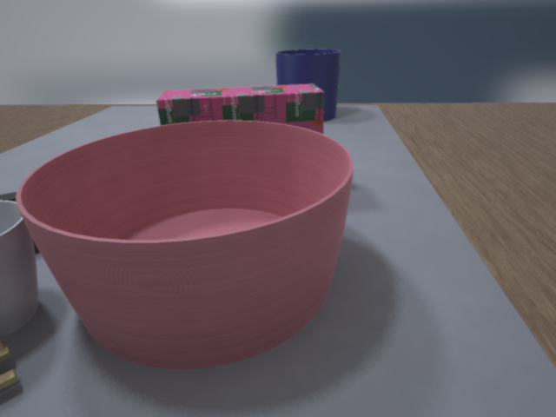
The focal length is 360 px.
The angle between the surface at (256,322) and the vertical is 8 deg.
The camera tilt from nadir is 62 deg.
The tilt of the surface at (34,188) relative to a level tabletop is 88 deg.
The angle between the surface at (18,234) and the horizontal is 86 deg.
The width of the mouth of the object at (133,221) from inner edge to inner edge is 0.218 m.
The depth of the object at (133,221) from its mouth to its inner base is 0.093 m.
